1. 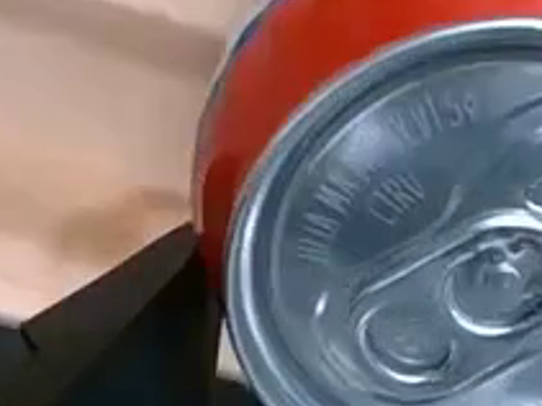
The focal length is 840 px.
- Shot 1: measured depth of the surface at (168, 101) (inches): 7.8
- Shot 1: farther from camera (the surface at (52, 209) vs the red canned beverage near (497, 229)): surface at (52, 209)
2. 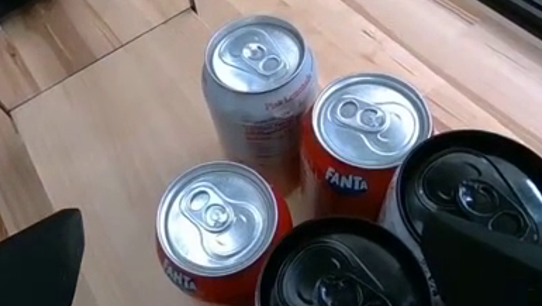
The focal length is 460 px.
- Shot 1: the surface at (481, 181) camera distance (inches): 3.1
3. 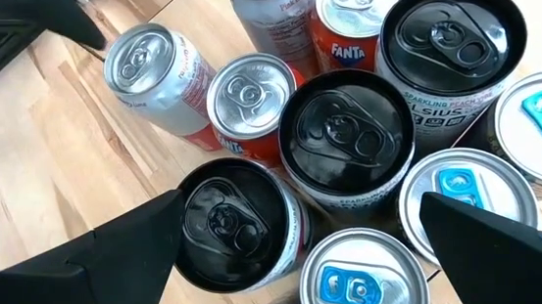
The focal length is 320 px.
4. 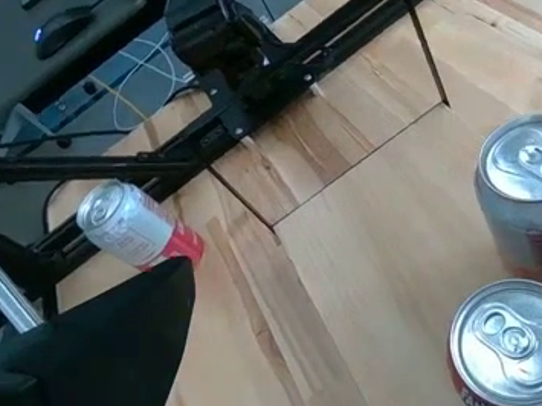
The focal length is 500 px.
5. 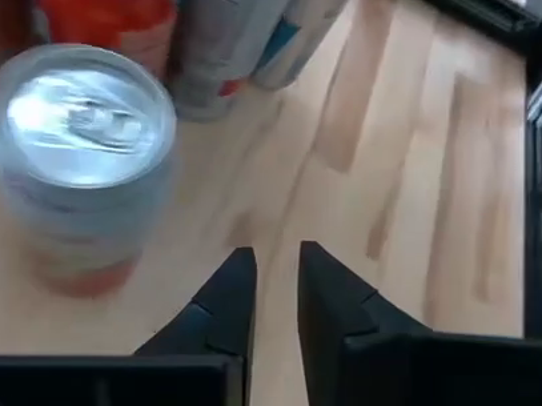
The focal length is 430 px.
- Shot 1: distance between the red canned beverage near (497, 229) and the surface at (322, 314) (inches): 0.8
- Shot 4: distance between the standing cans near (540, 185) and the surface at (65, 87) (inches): 37.3
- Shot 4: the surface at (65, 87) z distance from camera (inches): 39.1
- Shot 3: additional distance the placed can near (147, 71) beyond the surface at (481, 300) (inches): 5.2
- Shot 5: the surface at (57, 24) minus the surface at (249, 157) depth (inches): -7.2
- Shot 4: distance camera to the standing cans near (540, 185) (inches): 8.8
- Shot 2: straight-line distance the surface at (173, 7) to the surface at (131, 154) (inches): 8.7
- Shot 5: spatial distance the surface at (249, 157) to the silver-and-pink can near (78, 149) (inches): 9.0
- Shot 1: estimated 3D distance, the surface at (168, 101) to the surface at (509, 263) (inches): 5.0
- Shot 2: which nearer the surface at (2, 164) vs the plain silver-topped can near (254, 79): plain silver-topped can near (254, 79)
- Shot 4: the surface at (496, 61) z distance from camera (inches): 19.4
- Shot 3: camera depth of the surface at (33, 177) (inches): 17.2
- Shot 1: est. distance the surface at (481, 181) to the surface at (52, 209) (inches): 6.0
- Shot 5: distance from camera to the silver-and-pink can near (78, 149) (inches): 5.0
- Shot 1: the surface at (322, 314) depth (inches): 3.4
